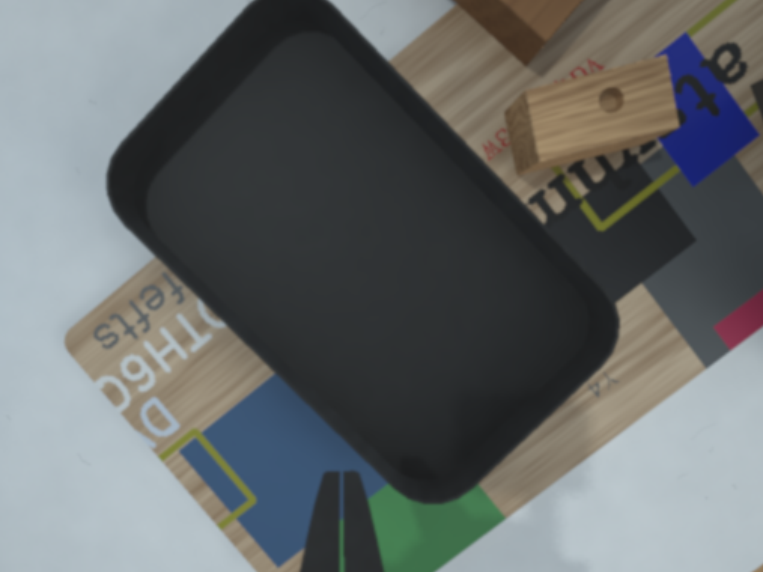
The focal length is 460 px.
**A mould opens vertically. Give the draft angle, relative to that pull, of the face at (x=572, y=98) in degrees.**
roughly 90 degrees

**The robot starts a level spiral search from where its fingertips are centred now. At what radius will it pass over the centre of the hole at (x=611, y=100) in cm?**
roughly 18cm

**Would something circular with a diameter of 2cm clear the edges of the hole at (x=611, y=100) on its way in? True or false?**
false

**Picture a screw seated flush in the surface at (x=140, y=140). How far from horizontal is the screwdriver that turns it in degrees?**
roughly 1 degree

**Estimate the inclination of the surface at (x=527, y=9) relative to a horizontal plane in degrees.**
roughly 1 degree

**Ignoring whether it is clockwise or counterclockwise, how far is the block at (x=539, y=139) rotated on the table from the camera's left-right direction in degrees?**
roughly 13 degrees

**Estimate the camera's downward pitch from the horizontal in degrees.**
roughly 86 degrees

